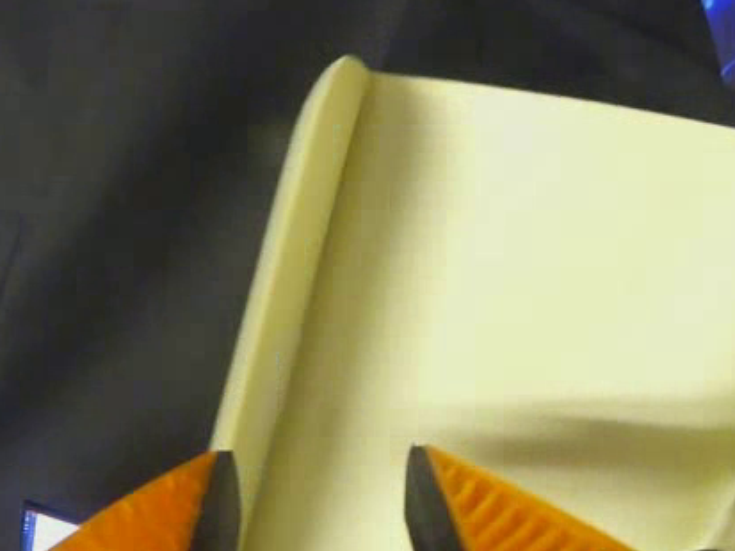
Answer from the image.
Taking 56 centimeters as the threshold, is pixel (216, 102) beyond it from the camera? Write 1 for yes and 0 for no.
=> 1
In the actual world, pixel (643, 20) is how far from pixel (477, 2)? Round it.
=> 26 centimeters
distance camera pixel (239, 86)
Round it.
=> 72 centimeters
